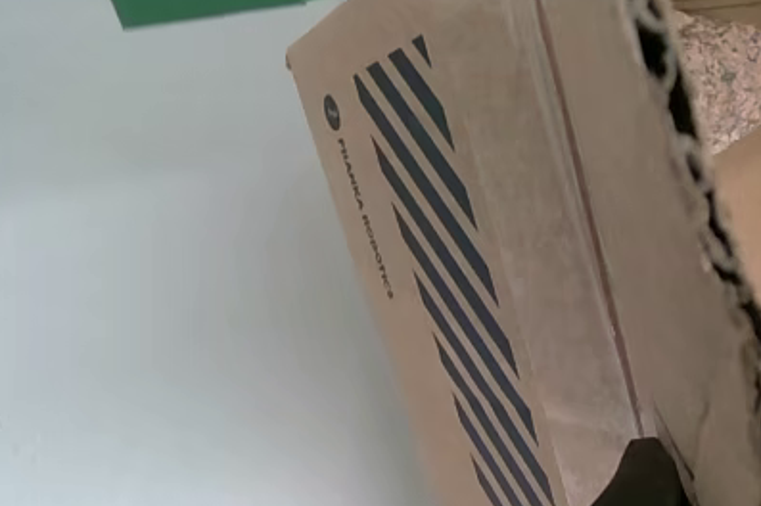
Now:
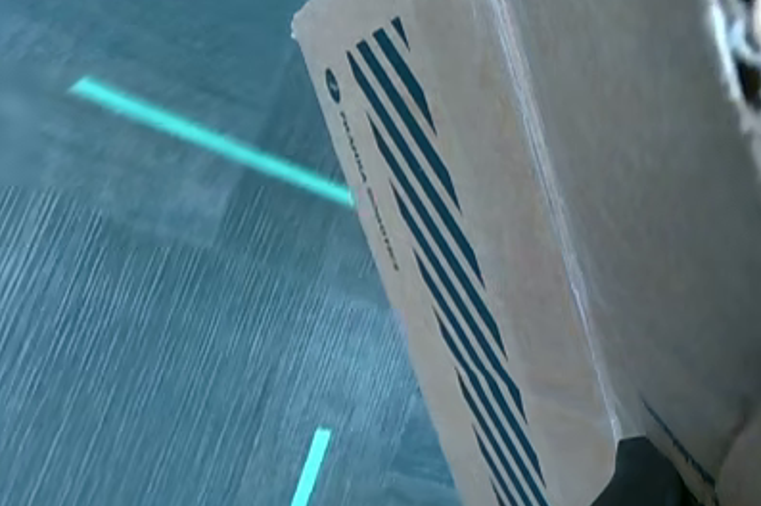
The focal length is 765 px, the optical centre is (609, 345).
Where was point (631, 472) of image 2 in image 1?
on the gripper
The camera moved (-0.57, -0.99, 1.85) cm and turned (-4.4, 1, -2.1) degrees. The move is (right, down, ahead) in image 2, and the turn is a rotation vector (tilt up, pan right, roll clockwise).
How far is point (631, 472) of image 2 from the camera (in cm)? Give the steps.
Same point in image 1: it moves with the camera, so can't triangulate
Depth ~ 9.1 cm
